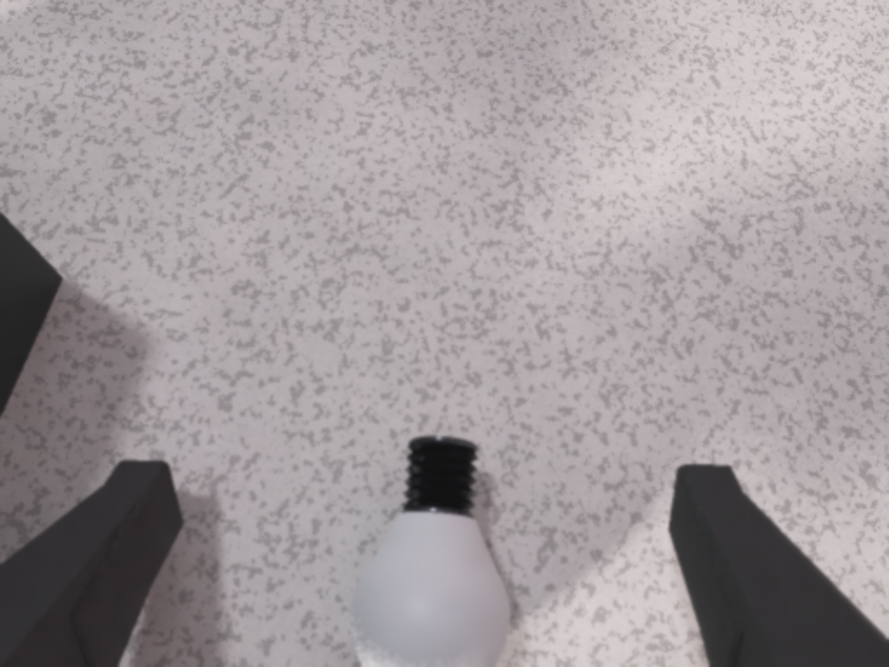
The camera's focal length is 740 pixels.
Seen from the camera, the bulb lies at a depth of 105 millimetres.
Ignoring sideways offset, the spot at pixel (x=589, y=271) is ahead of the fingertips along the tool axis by 48 millimetres.
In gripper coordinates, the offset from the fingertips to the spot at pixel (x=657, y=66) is 48 millimetres to the right, 51 millimetres up and 89 millimetres forward.
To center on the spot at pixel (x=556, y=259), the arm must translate right.
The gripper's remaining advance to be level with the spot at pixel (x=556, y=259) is 50 millimetres.
